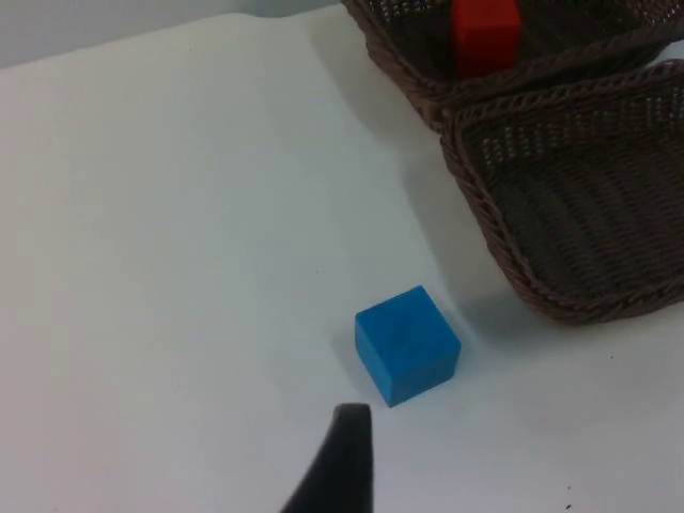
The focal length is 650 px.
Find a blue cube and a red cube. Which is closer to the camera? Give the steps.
Blue cube: pixel (407, 344), depth ≈ 39.9 cm
Red cube: pixel (487, 26), depth ≈ 53.8 cm
Compare the depths: 39.9 < 53.8
Closer: blue cube
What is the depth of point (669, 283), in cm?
40.3
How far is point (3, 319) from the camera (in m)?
0.474
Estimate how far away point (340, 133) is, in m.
0.573
